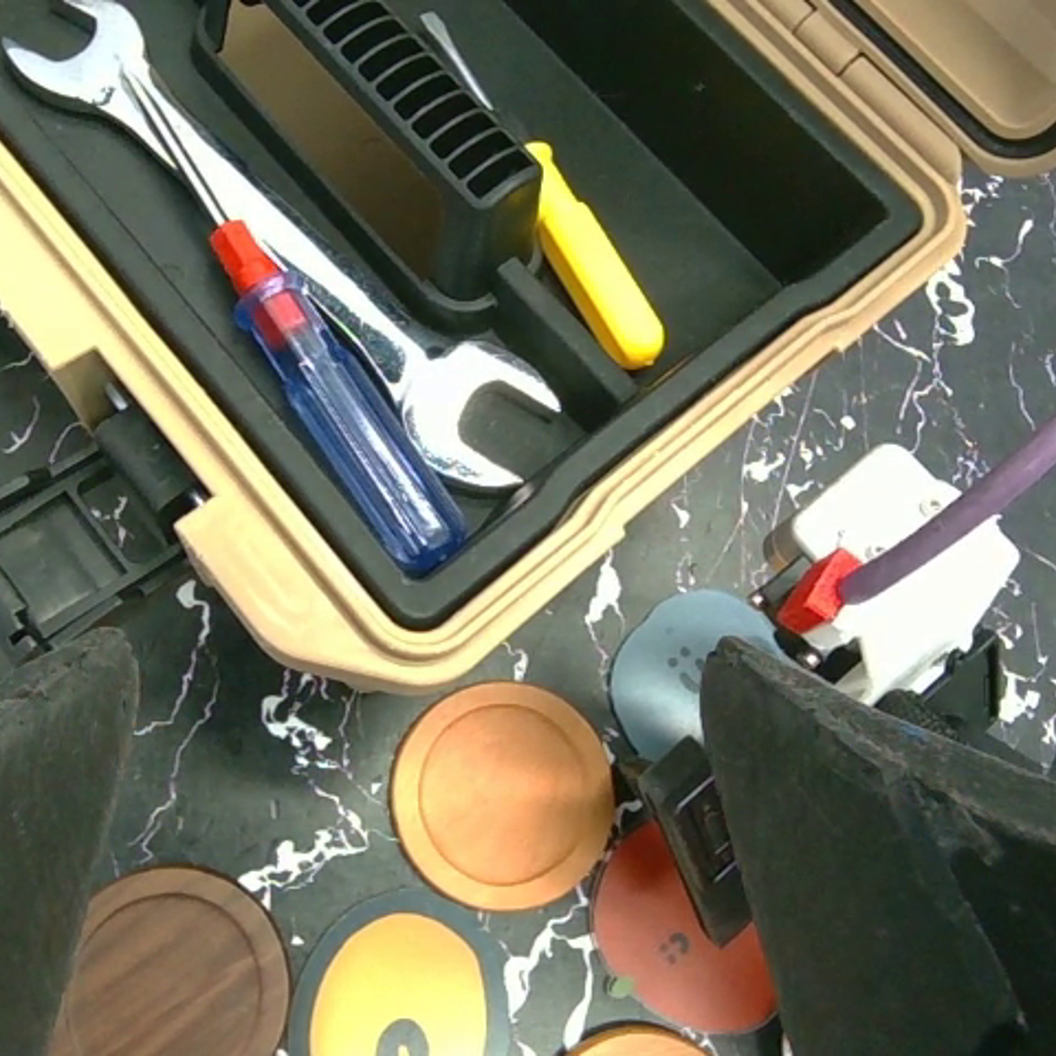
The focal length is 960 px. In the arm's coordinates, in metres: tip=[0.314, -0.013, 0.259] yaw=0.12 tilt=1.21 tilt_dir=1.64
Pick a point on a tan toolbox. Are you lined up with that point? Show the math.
Tan toolbox: at (762, 126)
Spot straight below the gripper: (339, 780)
Gap right in the picture ≈ 0.118 m
Gap up in the picture ≈ 0.188 m
Picture right, in the arm's axes = (cos(yaw), sin(yaw)) = (cos(0.12), sin(0.12)) = (0.993, 0.120)
Picture up, in the arm's axes = (-sin(yaw), cos(yaw)) = (-0.120, 0.993)
Move = gap right × picture right + gap up × picture up = 0.118 × (0.993, 0.120) + 0.188 × (-0.120, 0.993) = (0.095, 0.201) m
New position = tip + move = (0.314, -0.013) + (0.095, 0.201) = (0.409, 0.188) m
Distance to move = √(0.095² + 0.201²) = 0.222 m
Lined up (within 0.02 m)? 0.222 ≥ 0.02, so no
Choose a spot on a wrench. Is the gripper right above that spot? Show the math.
Wrench: at (432, 383)
Spot straight below the gripper: (339, 780)
Gap right in the picture ≈ 0.018 m
Gap up in the picture ≈ 0.105 m
Picture right, in the arm's axes = (cos(yaw), sin(yaw)) = (cos(0.12), sin(0.12)) = (0.993, 0.120)
Picture up, in the arm's axes = (-sin(yaw), cos(yaw)) = (-0.120, 0.993)
Move = gap right × picture right + gap up × picture up = 0.018 × (0.993, 0.120) + 0.105 × (-0.120, 0.993) = (0.005, 0.106) m
New position = tip + move = (0.314, -0.013) + (0.005, 0.106) = (0.319, 0.093) m
Distance to move = √(0.005² + 0.106²) = 0.106 m
Lined up (within 0.02 m)? 0.106 ≥ 0.02, so no
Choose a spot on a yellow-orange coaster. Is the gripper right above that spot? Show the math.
Yellow-orange coaster: at (504, 768)
Spot straight below the gripper: (339, 780)
Gap right in the picture ≈ 0.066 m
Gap up in the picture ≈ 0.005 m
Picture right, in the arm's axes = (cos(yaw), sin(yaw)) = (cos(0.12), sin(0.12)) = (0.993, 0.120)
Picture up, in the arm's axes = (-sin(yaw), cos(yaw)) = (-0.120, 0.993)
Move = gap right × picture right + gap up × picture up = 0.066 × (0.993, 0.120) + 0.005 × (-0.120, 0.993) = (0.065, 0.013) m
New position = tip + move = (0.314, -0.013) + (0.065, 0.013) = (0.379, 0.000) m
Distance to move = √(0.065² + 0.013²) = 0.066 m
Lined up (within 0.02 m)? 0.066 ≥ 0.02, so no
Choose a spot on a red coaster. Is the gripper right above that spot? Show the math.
Red coaster: at (698, 980)
Spot straight below the gripper: (339, 780)
Gap right in the picture ≈ 0.143 m
Gap up in the picture ≈ -0.075 m
Picture right, in the arm's axes = (cos(yaw), sin(yaw)) = (cos(0.12), sin(0.12)) = (0.993, 0.120)
Picture up, in the arm's axes = (-sin(yaw), cos(yaw)) = (-0.120, 0.993)
Move = gap right × picture right + gap up × picture up = 0.143 × (0.993, 0.120) + (-0.075) × (-0.120, 0.993) = (0.151, -0.057) m
New position = tip + move = (0.314, -0.013) + (0.151, -0.057) = (0.465, -0.070) m
Distance to move = √(0.151² + (-0.057)²) = 0.161 m
Lined up (within 0.02 m)? 0.161 ≥ 0.02, so no
